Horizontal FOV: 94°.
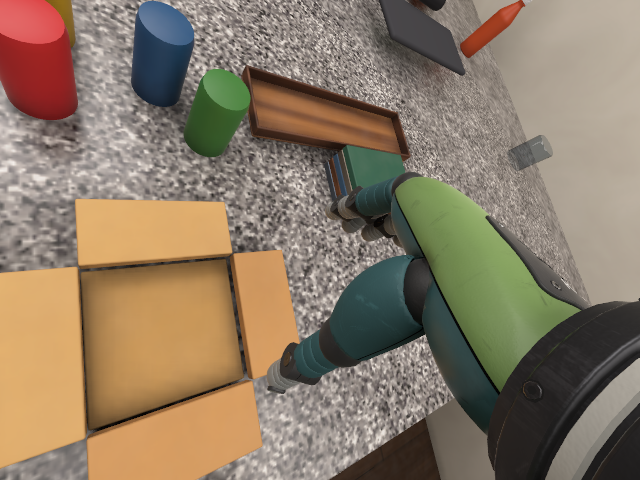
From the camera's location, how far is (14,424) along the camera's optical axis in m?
0.200

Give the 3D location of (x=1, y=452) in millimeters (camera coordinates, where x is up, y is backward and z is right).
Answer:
(-139, -194, -208)

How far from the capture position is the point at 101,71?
1.069 ft

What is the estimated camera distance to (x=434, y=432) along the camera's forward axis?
1.758 metres

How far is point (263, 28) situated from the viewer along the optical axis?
48.9cm

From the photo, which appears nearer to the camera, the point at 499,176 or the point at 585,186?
the point at 499,176

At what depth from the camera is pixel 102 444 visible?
221 mm

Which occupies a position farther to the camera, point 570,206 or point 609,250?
point 570,206

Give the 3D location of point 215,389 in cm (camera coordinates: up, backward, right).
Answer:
(-15.0, -29.8, -10.5)

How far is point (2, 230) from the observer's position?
245 millimetres

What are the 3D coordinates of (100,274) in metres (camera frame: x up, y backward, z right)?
(-0.031, -0.269, -0.199)

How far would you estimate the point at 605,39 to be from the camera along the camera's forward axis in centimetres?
109.6

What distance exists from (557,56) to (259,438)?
1674mm

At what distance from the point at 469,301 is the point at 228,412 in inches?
10.72

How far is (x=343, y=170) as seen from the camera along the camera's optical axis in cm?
43.6

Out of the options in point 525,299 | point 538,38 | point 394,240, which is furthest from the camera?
point 538,38

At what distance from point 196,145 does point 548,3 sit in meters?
1.649

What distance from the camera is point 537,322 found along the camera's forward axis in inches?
2.67

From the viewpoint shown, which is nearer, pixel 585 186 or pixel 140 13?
pixel 140 13

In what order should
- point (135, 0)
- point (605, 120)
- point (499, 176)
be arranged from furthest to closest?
point (605, 120), point (499, 176), point (135, 0)

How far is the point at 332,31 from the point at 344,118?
0.719 ft

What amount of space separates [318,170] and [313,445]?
14.36 inches

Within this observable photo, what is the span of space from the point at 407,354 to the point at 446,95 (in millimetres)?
709
